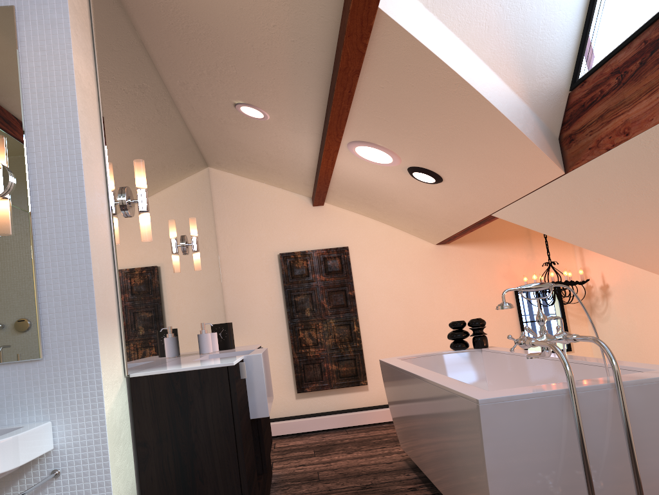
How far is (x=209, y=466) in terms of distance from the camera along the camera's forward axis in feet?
6.58

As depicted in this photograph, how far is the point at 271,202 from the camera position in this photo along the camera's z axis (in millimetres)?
5380

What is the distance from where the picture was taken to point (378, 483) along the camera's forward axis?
10.9 ft

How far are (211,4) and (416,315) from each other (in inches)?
139

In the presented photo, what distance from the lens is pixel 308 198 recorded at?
17.7 ft

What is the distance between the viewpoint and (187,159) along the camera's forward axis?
4.08 meters

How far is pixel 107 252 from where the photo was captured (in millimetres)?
1974

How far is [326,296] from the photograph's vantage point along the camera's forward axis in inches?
207

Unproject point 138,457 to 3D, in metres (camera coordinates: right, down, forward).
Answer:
(-0.67, 0.65, 1.99)

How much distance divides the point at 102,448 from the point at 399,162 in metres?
2.52

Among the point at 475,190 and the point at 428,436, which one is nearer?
the point at 428,436

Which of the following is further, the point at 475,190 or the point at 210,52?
the point at 475,190

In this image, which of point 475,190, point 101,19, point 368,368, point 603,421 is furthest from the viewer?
point 368,368

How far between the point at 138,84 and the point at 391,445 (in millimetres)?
2971

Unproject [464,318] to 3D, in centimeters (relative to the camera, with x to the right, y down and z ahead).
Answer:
(128, 45, 537)

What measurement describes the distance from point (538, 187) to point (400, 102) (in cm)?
96

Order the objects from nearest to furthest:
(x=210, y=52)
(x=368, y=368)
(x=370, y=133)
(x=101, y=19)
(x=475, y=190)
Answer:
1. (x=101, y=19)
2. (x=210, y=52)
3. (x=370, y=133)
4. (x=475, y=190)
5. (x=368, y=368)

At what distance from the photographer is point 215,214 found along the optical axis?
17.5 feet

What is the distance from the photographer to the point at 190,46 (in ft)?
9.61

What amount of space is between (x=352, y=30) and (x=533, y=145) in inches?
42.4

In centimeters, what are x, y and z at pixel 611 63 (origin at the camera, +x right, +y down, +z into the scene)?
(119, -87, 240)

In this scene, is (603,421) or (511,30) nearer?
(603,421)

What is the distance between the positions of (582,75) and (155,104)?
2.19m
